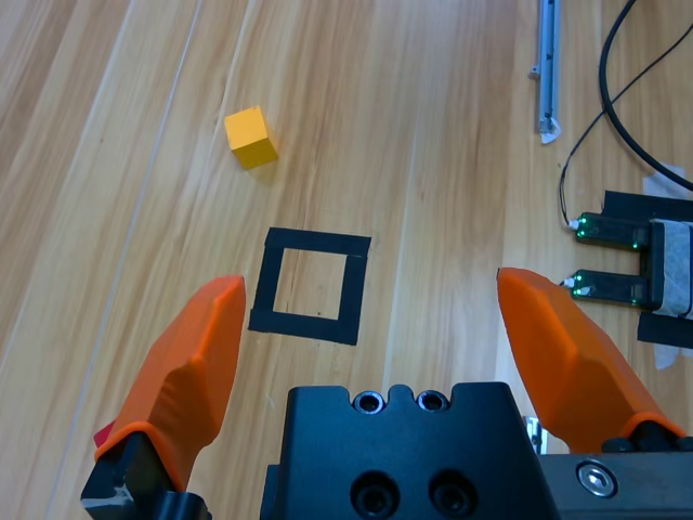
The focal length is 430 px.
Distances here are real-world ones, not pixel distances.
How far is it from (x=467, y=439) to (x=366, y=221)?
344mm

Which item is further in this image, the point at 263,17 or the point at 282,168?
the point at 263,17

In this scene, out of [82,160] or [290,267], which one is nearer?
[290,267]

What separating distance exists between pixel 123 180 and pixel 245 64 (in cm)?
18.9

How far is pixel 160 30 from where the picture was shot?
1.706ft

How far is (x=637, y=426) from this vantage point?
0.266 ft

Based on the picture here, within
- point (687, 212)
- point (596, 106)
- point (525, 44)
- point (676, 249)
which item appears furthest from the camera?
point (525, 44)

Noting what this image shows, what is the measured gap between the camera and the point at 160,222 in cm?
44.5

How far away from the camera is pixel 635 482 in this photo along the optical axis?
6.7cm

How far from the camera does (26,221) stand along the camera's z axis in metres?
0.474

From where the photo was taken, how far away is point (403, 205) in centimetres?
40.6

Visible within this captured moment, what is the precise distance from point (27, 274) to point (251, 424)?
0.302 metres

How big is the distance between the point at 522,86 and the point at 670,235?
7.63 inches

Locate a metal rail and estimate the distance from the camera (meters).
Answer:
[549,67], 0.409 meters

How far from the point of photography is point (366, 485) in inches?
2.62

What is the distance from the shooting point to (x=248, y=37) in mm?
495

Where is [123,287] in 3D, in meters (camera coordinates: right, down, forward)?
(-0.225, 0.025, 0.431)

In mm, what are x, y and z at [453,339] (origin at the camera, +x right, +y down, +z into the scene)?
(92, 65, 365)

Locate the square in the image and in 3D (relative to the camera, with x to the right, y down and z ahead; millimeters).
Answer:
[314, 243], at (-30, -19, 410)
